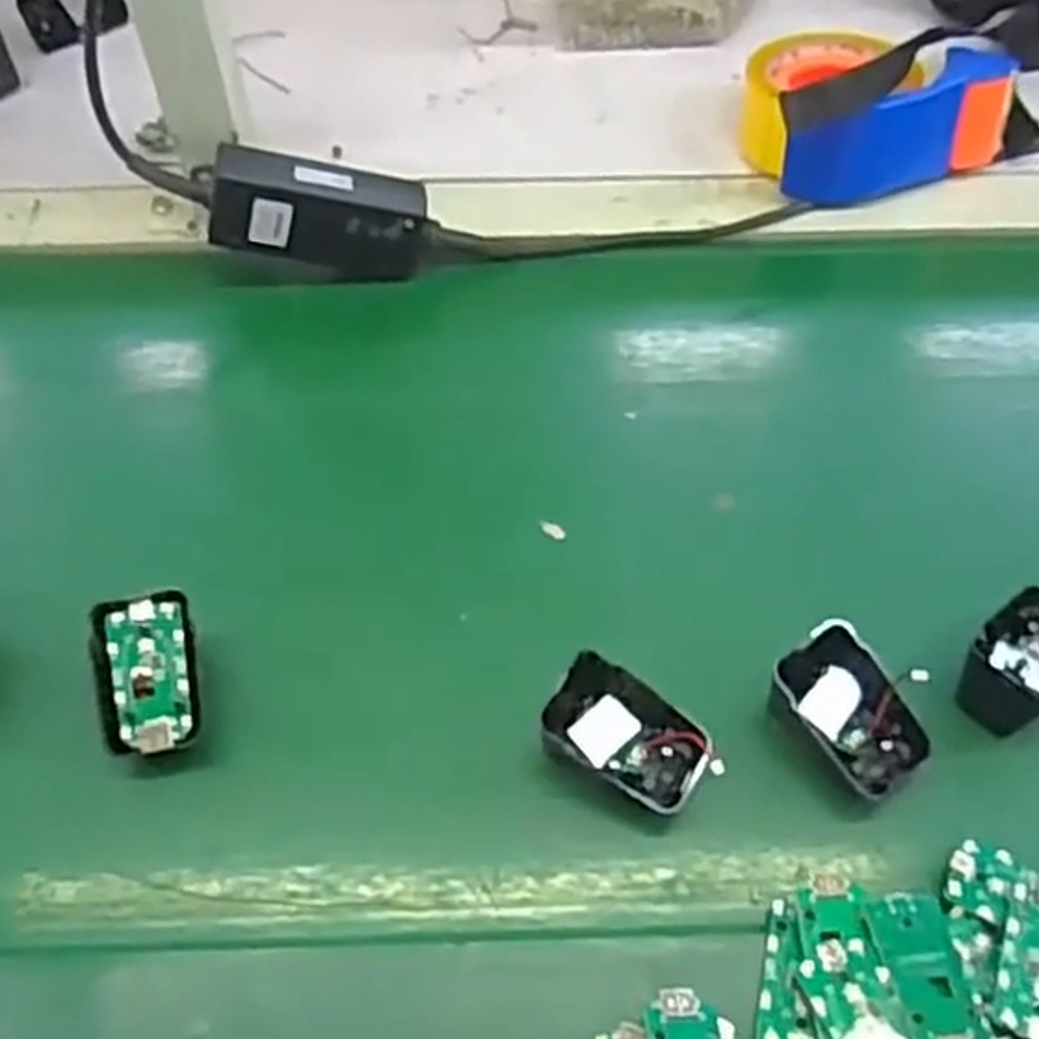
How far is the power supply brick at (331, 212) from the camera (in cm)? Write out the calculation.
Edges: (210, 191), (426, 240)
Physical size: about 12.3 cm
Size in the image = sqrt((426 - 210)^2 + (240 - 191)^2) = 221 px
Focal length: about 1120 px
Distance from the camera = focal length * physical size / size in the image = 1120 * 12.3 / 221 = 62.3 cm
